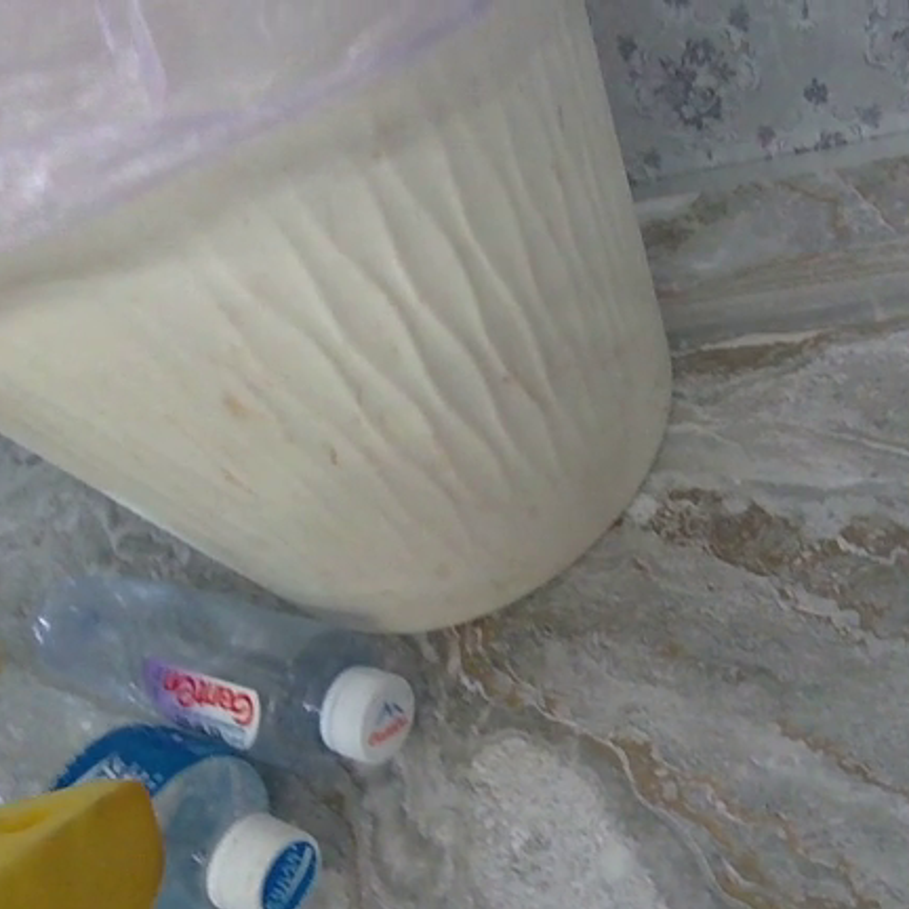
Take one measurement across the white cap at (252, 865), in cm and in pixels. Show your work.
Actual size ≈ 3.4 cm
Edge pixels: (215, 846), (307, 893)
Size in the image = √((307 − 215)² + (893 − 846)²) = 103 px
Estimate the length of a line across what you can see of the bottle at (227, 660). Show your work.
Actual size ≈ 4.7 cm
Edge pixels: (206, 731), (244, 604)
Size in the image = √((244 − 206)² + (731 − 604)²) = 133 px
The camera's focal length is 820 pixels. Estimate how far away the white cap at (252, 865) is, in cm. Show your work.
Distance from the camera = focal length × actual size / size in the image = 820 × 3.4 / 103 = 27.1 cm
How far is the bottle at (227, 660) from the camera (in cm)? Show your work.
Distance from the camera = focal length × actual size / size in the image = 820 × 4.7 / 133 = 29.0 cm
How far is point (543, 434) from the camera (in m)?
0.270
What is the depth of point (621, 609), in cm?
31.3
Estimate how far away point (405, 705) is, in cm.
30.1
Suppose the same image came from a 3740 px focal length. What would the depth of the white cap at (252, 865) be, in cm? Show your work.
Distance from the camera = focal length × actual size / size in the image = 3740 × 3.4 / 103 = 123.5 cm
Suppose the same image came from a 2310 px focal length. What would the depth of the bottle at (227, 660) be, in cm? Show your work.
Distance from the camera = focal length × actual size / size in the image = 2310 × 4.7 / 133 = 81.6 cm
